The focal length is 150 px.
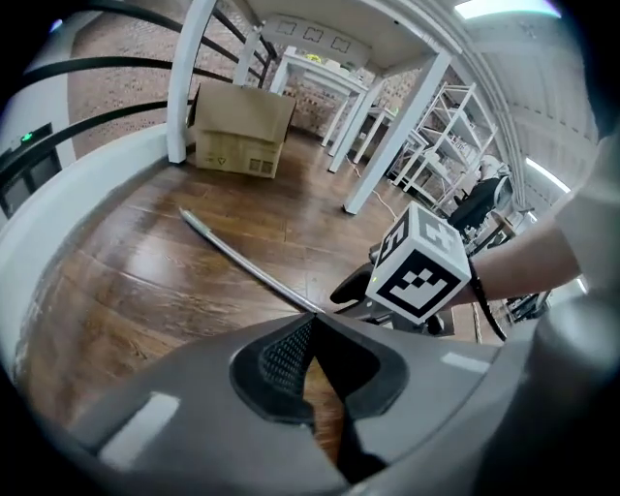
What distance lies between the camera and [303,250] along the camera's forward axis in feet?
1.188

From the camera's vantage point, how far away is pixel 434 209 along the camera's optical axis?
7.241ft

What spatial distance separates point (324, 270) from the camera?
0.344 m

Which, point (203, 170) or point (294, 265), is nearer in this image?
point (294, 265)

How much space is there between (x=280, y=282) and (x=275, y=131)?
0.455 m

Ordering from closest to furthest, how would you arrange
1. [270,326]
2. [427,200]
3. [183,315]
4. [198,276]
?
[270,326], [183,315], [198,276], [427,200]

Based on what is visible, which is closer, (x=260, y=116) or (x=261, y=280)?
(x=261, y=280)

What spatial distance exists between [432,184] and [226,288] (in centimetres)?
369.8

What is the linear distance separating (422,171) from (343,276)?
3189 millimetres

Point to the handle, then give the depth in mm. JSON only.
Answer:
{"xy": [245, 264], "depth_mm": 266}

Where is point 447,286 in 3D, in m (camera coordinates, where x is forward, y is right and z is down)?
(0.089, 0.106, 0.030)

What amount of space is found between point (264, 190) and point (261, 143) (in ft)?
0.522

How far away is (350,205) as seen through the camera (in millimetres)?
554

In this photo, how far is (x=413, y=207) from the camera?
0.121m

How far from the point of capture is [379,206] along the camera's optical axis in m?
0.826

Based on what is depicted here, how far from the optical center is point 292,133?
5.026 ft

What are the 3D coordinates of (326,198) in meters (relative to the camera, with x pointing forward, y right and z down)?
(0.610, 0.061, -0.214)

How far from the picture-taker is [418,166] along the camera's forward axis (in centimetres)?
201.1
